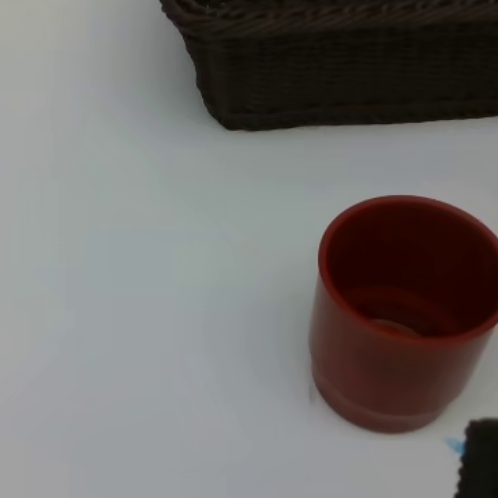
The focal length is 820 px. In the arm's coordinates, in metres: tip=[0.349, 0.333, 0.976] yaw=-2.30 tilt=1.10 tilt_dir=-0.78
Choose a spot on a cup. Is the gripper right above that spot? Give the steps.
Cup: at (414, 304)
Where the gripper would land: below the image
Error right in the image ≈ 0.143 m
Error up in the image ≈ 0.202 m
Image right, in the arm's axes = (cos(yaw), sin(yaw)) = (cos(-2.30), sin(-2.30)) = (-0.666, -0.746)
Image up, in the arm's axes = (-sin(yaw), cos(yaw)) = (0.746, -0.666)
Move = error right × image right + error up × image up = 0.143 × (-0.666, -0.746) + 0.202 × (0.746, -0.666) = (0.055, -0.241) m
Goal = tip + move = (0.349, 0.333) + (0.055, -0.241) = (0.404, 0.092) m
Length of the move = √(0.055² + (-0.241)²) = 0.247 m
Lined up (within 0.02 m)? 0.247 ≥ 0.02, so no
